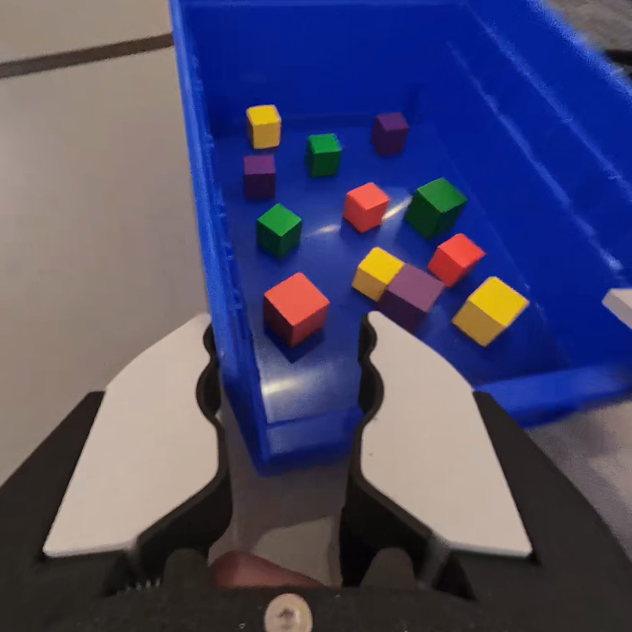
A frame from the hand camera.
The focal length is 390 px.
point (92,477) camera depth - 6.7 cm
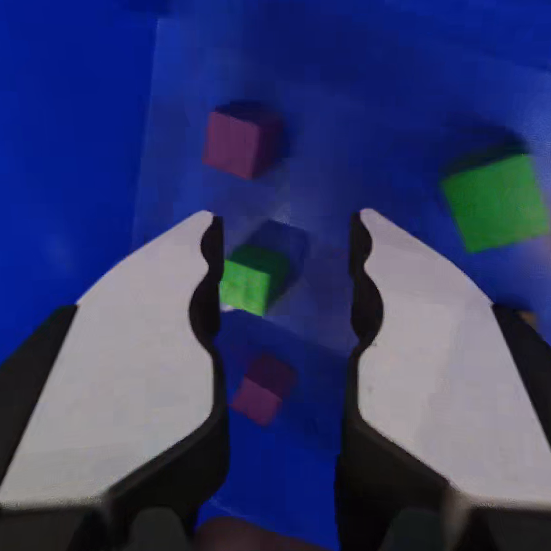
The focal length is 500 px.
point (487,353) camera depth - 8.2 cm
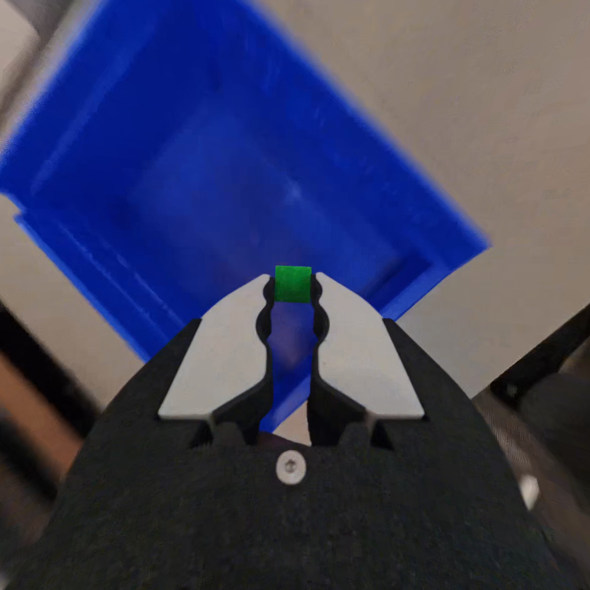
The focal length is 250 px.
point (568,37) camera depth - 21.1 cm
